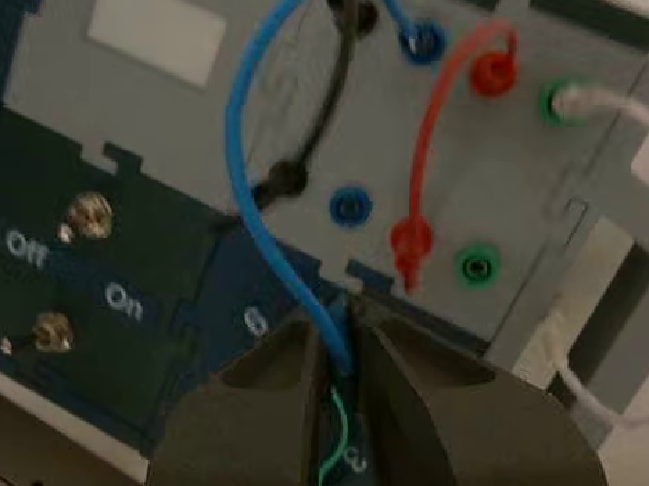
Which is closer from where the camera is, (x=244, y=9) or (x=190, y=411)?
(x=190, y=411)

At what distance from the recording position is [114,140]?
0.715 ft

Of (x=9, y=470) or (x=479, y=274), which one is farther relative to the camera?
(x=9, y=470)

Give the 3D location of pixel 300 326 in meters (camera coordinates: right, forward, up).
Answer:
(-0.005, 0.118, -0.016)

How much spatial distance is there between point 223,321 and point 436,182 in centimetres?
9.5

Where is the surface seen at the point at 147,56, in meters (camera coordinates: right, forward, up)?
(-0.064, 0.208, 0.068)

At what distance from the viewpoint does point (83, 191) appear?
22.6cm

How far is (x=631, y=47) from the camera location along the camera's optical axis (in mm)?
174

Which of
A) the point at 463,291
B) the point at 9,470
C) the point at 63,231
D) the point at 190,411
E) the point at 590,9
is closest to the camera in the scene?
the point at 190,411

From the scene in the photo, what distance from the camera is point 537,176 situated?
7.40 inches

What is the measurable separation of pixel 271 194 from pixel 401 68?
6.1 centimetres

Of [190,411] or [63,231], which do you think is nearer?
[190,411]

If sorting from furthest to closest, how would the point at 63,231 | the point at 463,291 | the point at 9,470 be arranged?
the point at 9,470
the point at 63,231
the point at 463,291

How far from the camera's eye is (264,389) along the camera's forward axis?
3.50 inches

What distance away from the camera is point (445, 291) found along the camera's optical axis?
203 millimetres

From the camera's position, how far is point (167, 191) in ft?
0.71

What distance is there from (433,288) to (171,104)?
4.47 inches

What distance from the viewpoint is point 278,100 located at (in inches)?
7.88

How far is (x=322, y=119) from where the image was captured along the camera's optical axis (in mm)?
198

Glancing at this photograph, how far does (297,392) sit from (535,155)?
0.431 feet

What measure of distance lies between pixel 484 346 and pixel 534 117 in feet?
0.26

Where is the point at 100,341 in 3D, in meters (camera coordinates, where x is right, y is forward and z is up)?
(-0.091, 0.240, -0.040)

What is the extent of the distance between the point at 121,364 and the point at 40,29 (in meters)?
0.14
